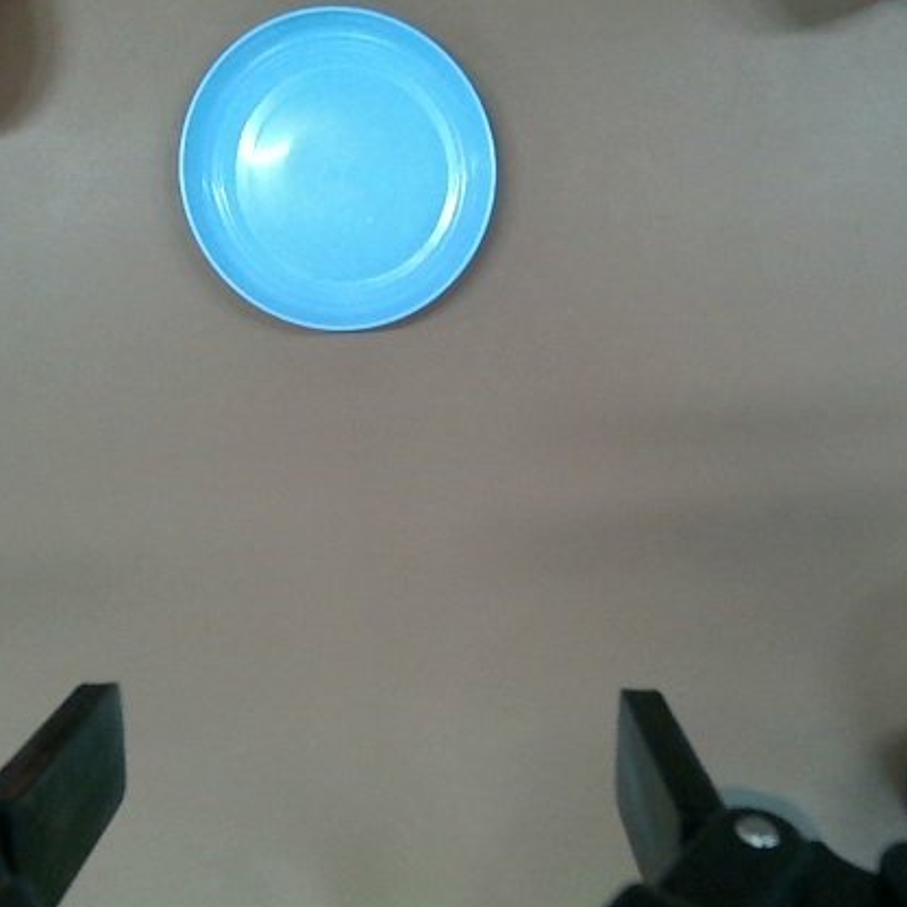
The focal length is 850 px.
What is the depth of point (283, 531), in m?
0.594
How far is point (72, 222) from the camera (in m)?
0.553
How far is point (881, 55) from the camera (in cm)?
54.7
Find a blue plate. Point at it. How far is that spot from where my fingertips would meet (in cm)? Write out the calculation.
Where the fingertips would meet: pixel (378, 710), depth ≈ 16.4 cm
Blue plate: pixel (338, 151), depth ≈ 54.3 cm
Ahead = object depth − fingertip depth = 54.3 − 16.4 = 37.9 cm
Right of the fingertips ≈ -5.1 cm
Down from the fingertips ≈ -22.3 cm
Straight-line distance = √(ahead² + right² + down²) = √(37.9² + (-5.1)² + (-22.3)²) = 44.3 cm
